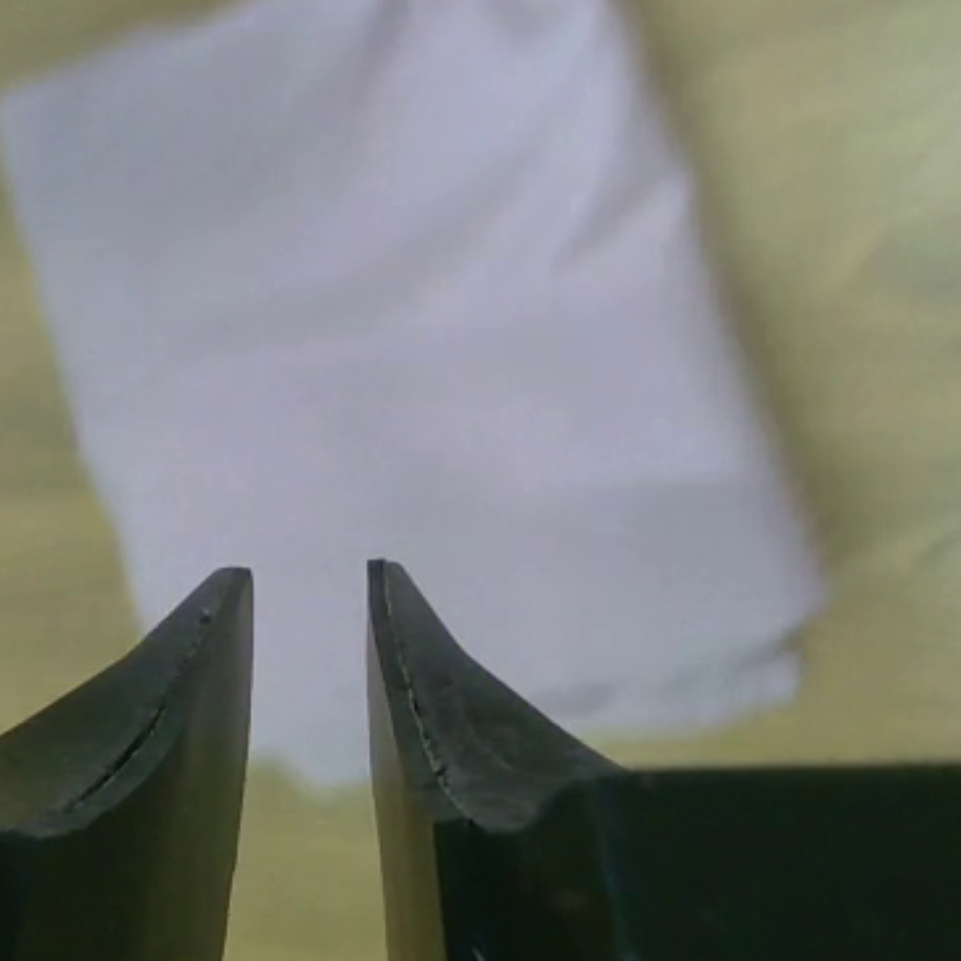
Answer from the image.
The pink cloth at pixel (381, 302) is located 14.9 centimetres from the end effector's fingertips.
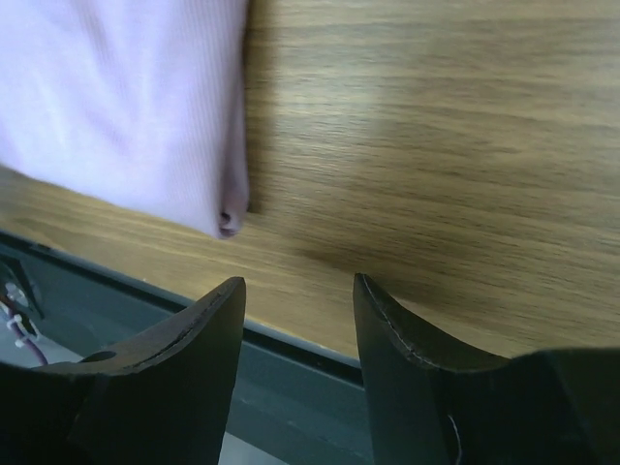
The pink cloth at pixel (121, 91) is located 9.3 centimetres from the end effector's fingertips.
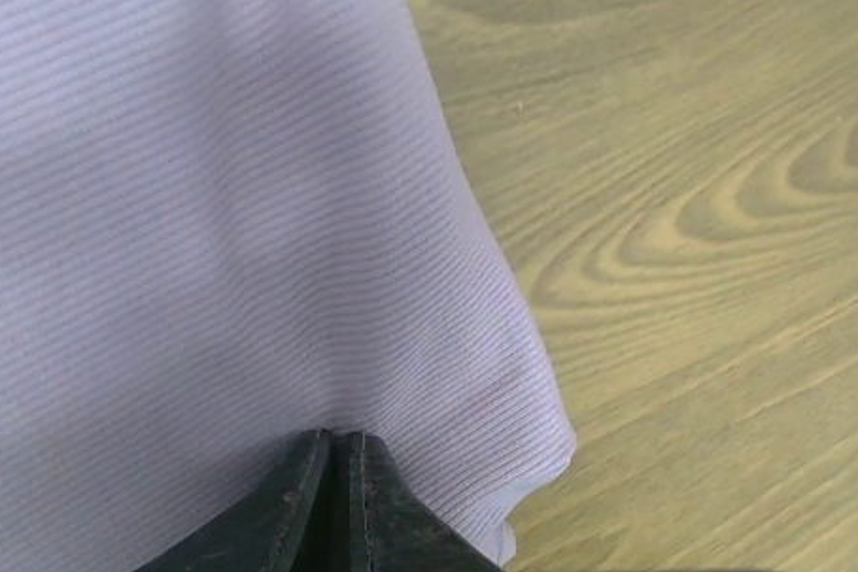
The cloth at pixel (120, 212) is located 6.1 centimetres from the end effector's fingertips.
